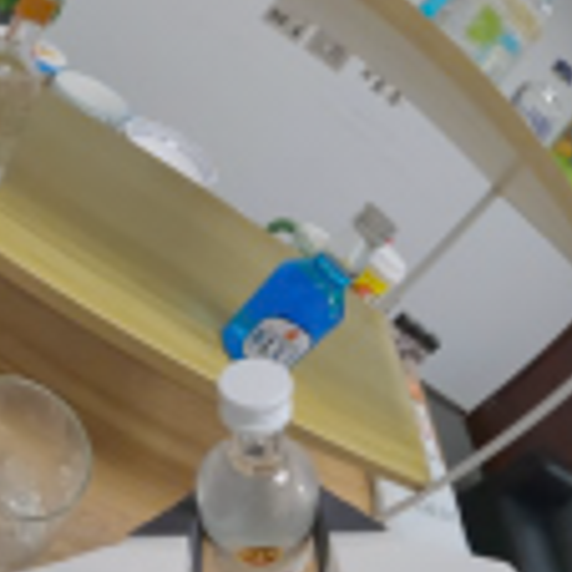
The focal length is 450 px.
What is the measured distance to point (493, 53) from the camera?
0.466ft

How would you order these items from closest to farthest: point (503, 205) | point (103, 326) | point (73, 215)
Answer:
point (103, 326) → point (73, 215) → point (503, 205)

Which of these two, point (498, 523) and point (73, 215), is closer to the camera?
point (73, 215)

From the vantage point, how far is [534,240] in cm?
224.9

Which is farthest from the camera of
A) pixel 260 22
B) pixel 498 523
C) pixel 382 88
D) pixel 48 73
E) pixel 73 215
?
pixel 382 88

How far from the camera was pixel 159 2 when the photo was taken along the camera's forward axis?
156.5cm

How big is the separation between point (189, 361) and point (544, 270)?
8.869ft

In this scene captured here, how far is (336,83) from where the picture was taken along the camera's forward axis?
1796 mm

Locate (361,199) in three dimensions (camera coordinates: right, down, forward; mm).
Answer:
(373, -414, 2098)

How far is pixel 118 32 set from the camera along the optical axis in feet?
5.324

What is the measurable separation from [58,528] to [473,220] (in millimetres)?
376

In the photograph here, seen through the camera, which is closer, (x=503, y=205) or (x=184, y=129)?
(x=184, y=129)

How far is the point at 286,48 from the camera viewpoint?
5.600 ft

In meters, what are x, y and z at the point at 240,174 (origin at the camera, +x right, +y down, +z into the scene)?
(-0.207, -0.521, 2.017)

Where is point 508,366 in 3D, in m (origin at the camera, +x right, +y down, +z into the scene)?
(1.550, 0.556, 2.751)

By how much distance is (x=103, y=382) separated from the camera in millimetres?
344

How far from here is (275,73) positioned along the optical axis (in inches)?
69.56

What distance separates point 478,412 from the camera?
282.3 centimetres

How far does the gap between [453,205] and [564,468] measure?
1421 mm

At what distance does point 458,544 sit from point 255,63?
1847 millimetres

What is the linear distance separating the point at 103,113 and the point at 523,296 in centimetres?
259.7

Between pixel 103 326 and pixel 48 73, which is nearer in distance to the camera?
pixel 103 326

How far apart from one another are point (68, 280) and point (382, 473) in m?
0.201
